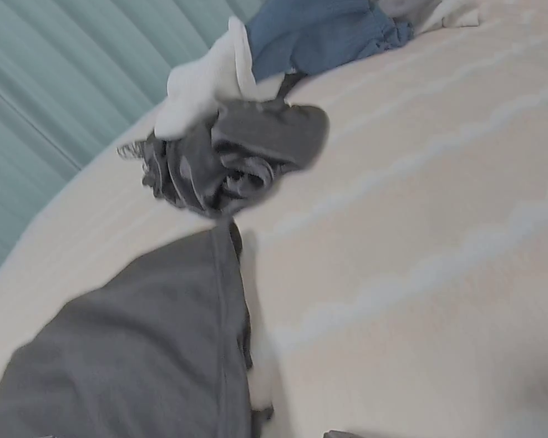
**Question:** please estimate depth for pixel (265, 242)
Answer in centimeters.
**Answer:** 19.5cm

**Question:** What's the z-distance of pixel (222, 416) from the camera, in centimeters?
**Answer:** 10.3cm

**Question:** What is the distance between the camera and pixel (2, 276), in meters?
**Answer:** 0.755m

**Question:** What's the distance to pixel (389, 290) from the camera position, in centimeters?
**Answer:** 13.2cm

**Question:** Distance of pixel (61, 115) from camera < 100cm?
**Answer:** No

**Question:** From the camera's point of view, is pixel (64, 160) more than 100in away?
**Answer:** No

